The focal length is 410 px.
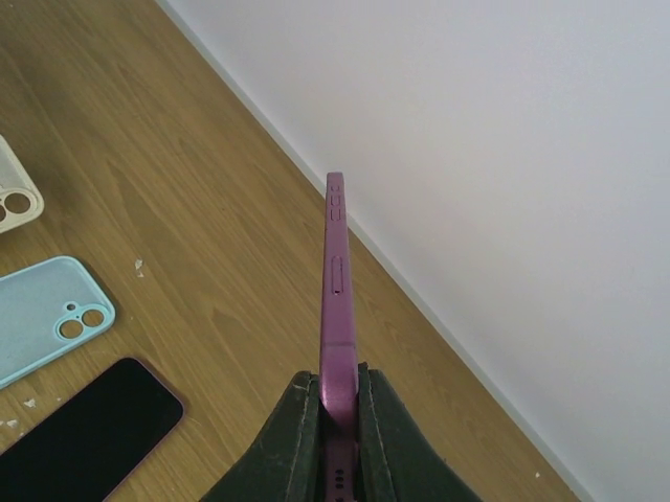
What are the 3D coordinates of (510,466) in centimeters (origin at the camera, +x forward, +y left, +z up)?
(47.8, -20.4, -25.3)

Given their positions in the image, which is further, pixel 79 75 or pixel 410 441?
pixel 79 75

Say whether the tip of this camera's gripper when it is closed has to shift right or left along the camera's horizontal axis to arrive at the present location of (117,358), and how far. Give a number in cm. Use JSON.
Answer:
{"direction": "left", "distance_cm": 18.0}

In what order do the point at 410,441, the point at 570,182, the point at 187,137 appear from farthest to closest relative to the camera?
the point at 187,137, the point at 570,182, the point at 410,441

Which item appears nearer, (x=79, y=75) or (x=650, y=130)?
(x=650, y=130)

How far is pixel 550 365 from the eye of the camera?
495 millimetres

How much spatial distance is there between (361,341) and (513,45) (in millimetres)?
334

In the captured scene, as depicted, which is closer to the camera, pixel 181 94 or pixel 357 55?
pixel 357 55

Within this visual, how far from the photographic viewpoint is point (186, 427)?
0.33 metres

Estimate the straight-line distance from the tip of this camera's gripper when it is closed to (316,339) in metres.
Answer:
0.35

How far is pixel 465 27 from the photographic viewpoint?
0.39 m

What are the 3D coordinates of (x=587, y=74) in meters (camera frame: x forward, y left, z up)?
(0.350, -0.217, 0.154)

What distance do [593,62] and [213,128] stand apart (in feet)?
1.36

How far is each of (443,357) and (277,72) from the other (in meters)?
0.43

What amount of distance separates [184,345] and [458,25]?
0.40m

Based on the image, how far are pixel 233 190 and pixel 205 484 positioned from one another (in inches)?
12.05

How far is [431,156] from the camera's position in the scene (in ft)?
1.54

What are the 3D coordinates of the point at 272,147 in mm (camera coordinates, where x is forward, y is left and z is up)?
(560, 87, 143)

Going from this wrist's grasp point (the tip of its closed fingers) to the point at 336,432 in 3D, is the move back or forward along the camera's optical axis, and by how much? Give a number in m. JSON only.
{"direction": "back", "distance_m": 0.017}

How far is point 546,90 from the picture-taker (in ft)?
1.23

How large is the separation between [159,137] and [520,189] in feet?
1.33

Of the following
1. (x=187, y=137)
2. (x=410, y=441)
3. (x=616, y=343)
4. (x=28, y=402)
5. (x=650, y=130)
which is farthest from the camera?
(x=187, y=137)

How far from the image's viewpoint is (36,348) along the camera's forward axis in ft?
1.00

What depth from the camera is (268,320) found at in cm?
42.1

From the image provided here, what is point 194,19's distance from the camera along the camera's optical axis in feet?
1.98

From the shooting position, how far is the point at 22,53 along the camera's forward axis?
1.440 ft

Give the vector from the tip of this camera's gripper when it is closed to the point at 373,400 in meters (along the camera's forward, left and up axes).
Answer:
(-0.021, -0.006, 0.006)
